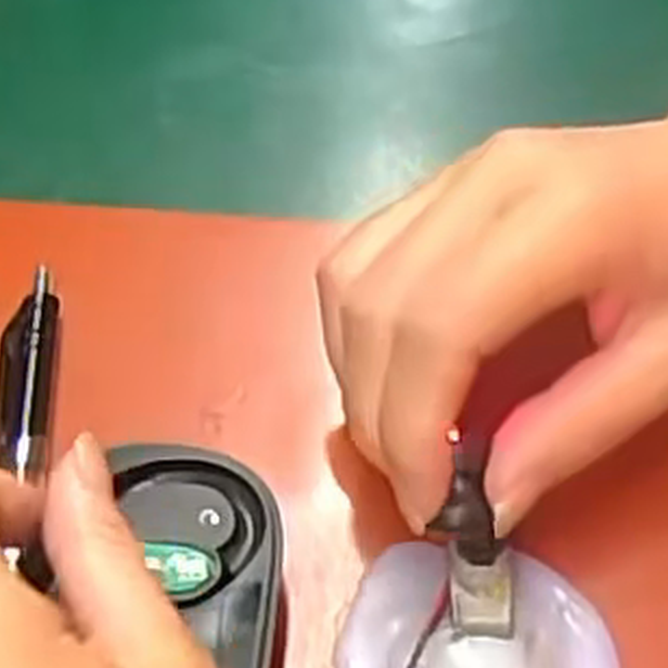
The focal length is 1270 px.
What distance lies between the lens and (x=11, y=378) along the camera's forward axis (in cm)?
33.6

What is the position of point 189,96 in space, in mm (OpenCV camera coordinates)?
(-48, -78, 412)

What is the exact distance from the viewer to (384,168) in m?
0.392

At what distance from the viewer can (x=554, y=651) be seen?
29.4cm

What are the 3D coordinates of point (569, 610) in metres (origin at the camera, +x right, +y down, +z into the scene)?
(0.054, 0.064, 0.302)

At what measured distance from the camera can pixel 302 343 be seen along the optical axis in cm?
33.9

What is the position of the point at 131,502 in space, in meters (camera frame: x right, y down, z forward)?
(-0.046, 0.038, 0.287)

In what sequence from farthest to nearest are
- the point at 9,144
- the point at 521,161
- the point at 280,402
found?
1. the point at 9,144
2. the point at 280,402
3. the point at 521,161

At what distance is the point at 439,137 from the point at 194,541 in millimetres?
170

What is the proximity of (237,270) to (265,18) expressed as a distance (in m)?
0.113

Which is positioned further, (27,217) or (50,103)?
(50,103)

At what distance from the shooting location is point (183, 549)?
0.280 metres

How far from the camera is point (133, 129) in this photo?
1.335 feet

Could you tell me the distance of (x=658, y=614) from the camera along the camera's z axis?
1.035 ft

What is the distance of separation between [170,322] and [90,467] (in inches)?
3.30

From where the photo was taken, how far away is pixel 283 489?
32.1 cm

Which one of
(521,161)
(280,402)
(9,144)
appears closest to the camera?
(521,161)

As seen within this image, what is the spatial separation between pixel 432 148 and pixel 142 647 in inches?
8.20

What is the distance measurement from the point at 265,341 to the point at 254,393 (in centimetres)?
1.5

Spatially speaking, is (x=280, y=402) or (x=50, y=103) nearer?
(x=280, y=402)

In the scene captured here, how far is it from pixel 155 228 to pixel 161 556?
11.6cm

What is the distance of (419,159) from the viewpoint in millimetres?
392
